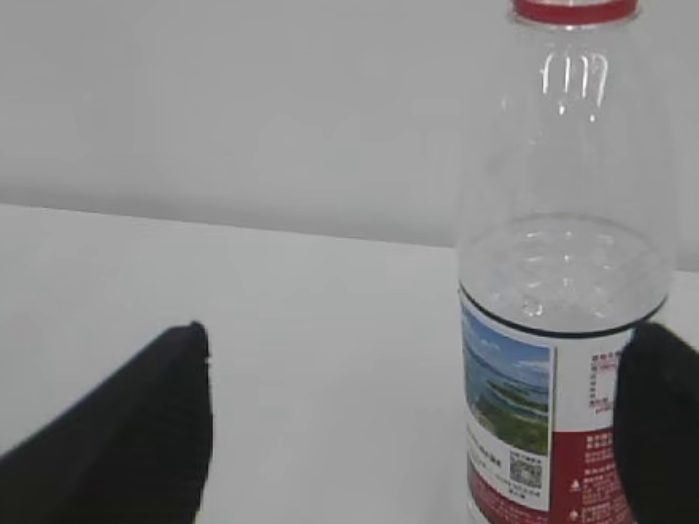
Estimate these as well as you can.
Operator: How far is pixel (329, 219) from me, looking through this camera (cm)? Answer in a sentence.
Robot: Pixel (329, 219) sits 54.0 cm from the camera.
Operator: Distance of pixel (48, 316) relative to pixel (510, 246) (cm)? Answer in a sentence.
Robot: The real-world distance between pixel (510, 246) and pixel (48, 316) is approximately 34.2 cm.
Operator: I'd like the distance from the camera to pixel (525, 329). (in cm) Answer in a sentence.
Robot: Pixel (525, 329) sits 21.8 cm from the camera.
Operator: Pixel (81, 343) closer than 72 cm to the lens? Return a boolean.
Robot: True
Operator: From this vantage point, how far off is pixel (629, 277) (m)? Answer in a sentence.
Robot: From the lens, pixel (629, 277) is about 0.211 m away.
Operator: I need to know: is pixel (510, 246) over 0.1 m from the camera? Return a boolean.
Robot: True
